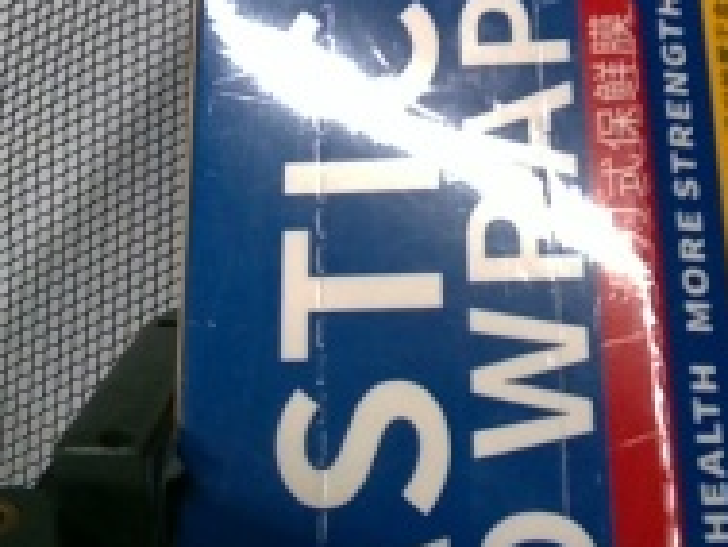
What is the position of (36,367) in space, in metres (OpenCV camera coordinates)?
(-0.081, 0.023, 0.207)

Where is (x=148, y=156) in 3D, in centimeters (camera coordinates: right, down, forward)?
(-5.4, -2.9, 21.1)

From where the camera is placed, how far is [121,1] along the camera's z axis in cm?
22.1

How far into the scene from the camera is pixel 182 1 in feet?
0.711

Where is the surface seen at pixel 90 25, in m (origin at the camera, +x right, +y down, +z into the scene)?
(-0.071, -0.065, 0.221)

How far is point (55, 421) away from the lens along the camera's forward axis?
0.203 meters

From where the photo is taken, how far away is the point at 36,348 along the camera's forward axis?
20.8 cm

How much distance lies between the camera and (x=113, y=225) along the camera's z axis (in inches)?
8.26

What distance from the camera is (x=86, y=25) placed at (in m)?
0.222

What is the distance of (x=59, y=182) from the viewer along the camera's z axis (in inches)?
8.46

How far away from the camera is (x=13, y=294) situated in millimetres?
212

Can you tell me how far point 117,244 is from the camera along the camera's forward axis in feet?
0.684
